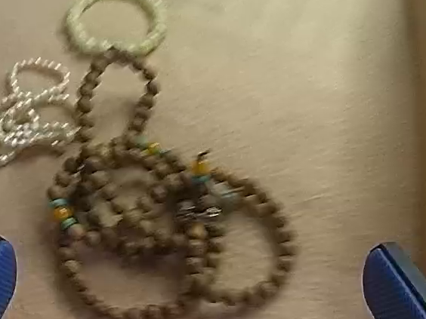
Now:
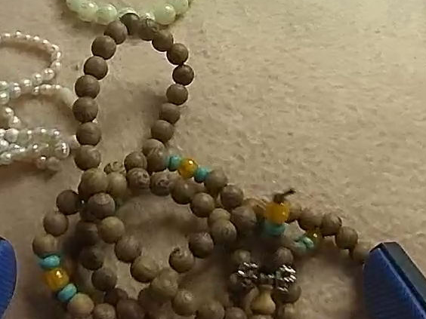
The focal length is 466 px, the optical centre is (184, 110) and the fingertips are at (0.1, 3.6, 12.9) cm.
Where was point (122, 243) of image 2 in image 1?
[105, 188]
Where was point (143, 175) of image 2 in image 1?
[121, 150]
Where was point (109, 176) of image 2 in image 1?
[99, 149]
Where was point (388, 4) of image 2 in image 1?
[315, 35]
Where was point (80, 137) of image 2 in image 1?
[81, 123]
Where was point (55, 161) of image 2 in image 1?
[63, 144]
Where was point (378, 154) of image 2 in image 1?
[291, 142]
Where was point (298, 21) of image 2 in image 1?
[241, 50]
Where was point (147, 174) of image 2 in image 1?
[124, 149]
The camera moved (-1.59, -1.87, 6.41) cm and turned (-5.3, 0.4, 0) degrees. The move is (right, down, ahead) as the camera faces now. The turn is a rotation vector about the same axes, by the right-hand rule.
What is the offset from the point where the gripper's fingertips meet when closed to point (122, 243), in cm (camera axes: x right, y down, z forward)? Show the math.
In image 1: (105, 188)
Lens distortion: small
With the camera's turn undone = (105, 188) rotated by (5.3, -0.4, 0) degrees = (103, 144)
Shift in y = 144 − 243 = -99 px
Pixels from centre = 144 − 110 = 34 px
Depth = (focal length × move down − pixels from centre × move ahead) / shift = (466 × (-1.87) − 34 × 6.41) / (-99) = (-871.42 − 217.94) / (-99) = -1089.36 / (-99) = 11.0 cm
Right of the camera ≈ -1.5 cm
Down from the camera ≈ 3.3 cm
Offset = (right, down, depth) − fingertips = (-1.5, 3.3, 11.0) − (0.1, 3.6, 12.9) = (-1.6, -0.3, -1.9) cm
Between the fingers? yes
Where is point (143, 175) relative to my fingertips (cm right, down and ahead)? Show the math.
In image 1: (121, 150)
Lens distortion: small
With the camera's turn undone = (121, 150) rotated by (5.3, -0.4, 0) degrees = (118, 107)
Shift in y = 107 − 175 = -68 px
Pixels from centre = 107 − 110 = -3 px
Depth = (focal length × move down − pixels from centre × move ahead) / shift = (466 × (-1.87) − (-3) × 6.41) / (-68) = (-871.42 − (-19.23)) / (-68) = -852.19 / (-68) = 12.5 cm
Right of the camera = (x − centre x) × depth / focal length = (143 − 184) × 12.5 / 466 = -1.1 cm
Down from the camera = (y − centre y) × depth / focal length = (175 − 110) × 12.5 / 466 = 1.7 cm
Offset = (right, down, depth) − fingertips = (-1.1, 1.7, 12.5) − (0.1, 3.6, 12.9) = (-1.2, -1.9, -0.4) cm
Between the fingers? no
